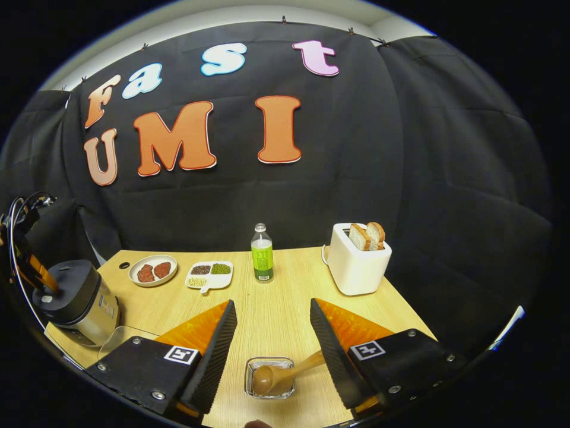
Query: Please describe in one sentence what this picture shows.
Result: A fisheye view shows a gripper with orange and black jaws over a light wooden table holding a toaster with bread, a bottle, dishes of food and a container with a spoon, in front of a black curtain bearing colourful letters that read "Fast UMI".
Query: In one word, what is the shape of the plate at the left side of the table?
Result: Round
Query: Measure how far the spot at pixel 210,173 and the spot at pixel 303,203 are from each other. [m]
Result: ~0.386 metres
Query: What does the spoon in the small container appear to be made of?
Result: The spoon appears to be made of wood.
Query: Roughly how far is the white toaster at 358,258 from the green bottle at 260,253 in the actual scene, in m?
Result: ~0.260 metres
